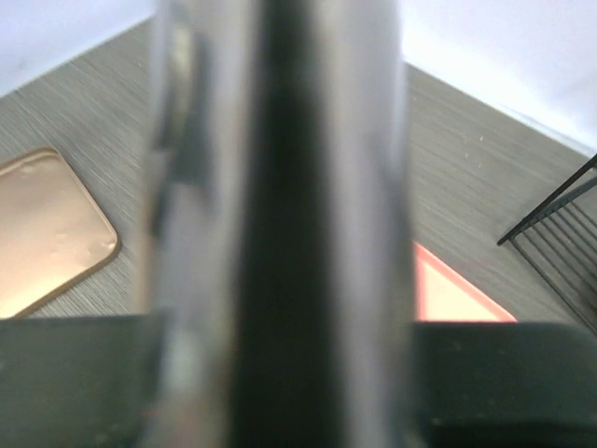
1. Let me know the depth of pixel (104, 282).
36.4 cm, roughly.
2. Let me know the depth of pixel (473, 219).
41.9 cm, roughly.
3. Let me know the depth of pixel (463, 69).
54.0 cm, roughly.
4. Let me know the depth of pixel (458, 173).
45.1 cm, roughly.
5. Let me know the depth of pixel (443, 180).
44.4 cm, roughly.
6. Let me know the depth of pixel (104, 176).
42.8 cm, roughly.
